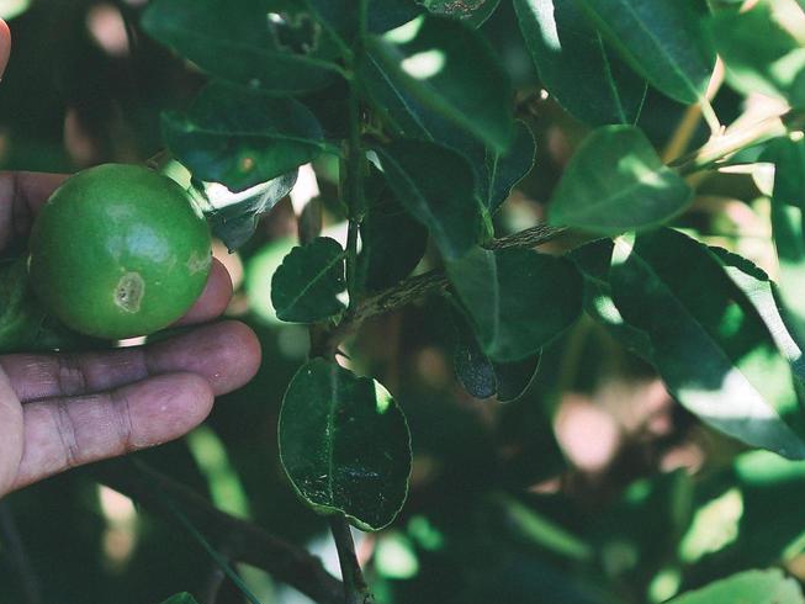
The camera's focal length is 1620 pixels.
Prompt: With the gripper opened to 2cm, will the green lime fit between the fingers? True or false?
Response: false

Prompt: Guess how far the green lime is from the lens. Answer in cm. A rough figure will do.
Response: 43cm

